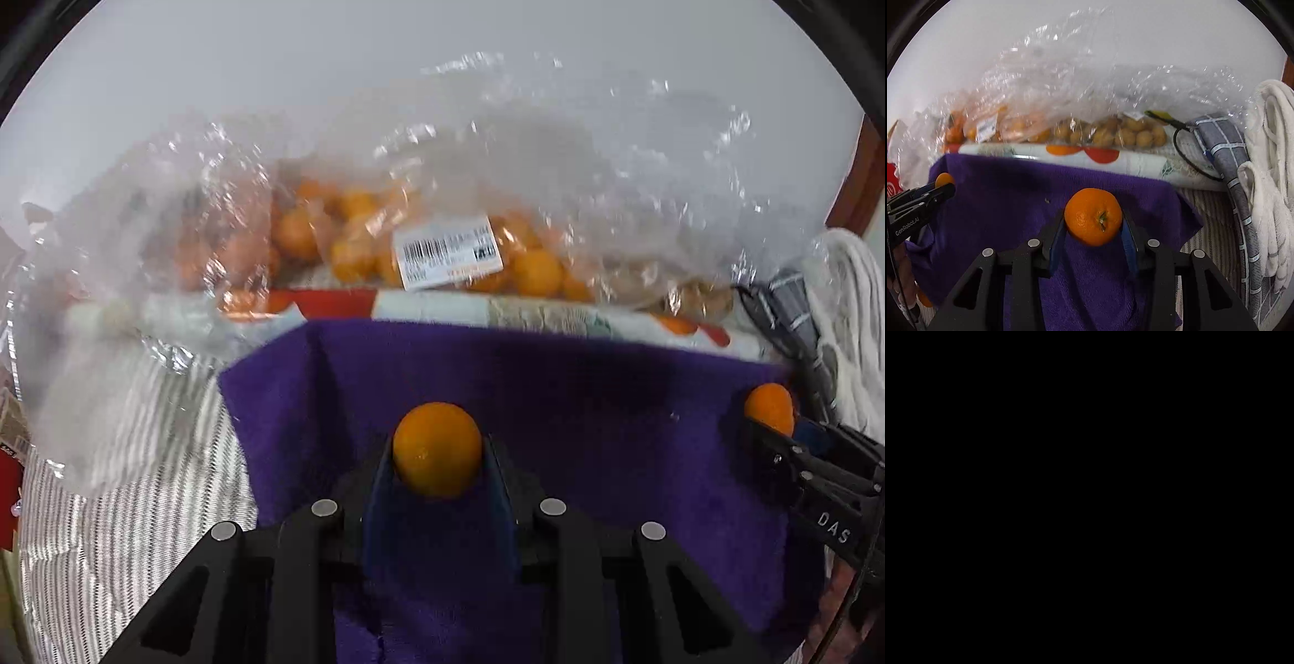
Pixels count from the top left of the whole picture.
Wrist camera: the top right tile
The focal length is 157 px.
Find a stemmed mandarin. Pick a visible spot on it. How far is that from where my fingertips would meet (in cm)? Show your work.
Where the fingertips would meet: at (1095, 215), depth ≈ 12.9 cm
Stemmed mandarin: at (1093, 217), depth ≈ 9.6 cm
Ahead = object depth − fingertip depth = 9.6 − 12.9 = -3.3 cm
Right of the fingertips ≈ -0.1 cm
Down from the fingertips ≈ -0.9 cm
Straight-line distance = √(ahead² + right² + down²) = √((-3.3)² + (-0.1)² + (-0.9)²) = 3.4 cm
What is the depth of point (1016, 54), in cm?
16.0
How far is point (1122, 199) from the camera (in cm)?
13.6
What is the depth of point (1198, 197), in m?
0.159
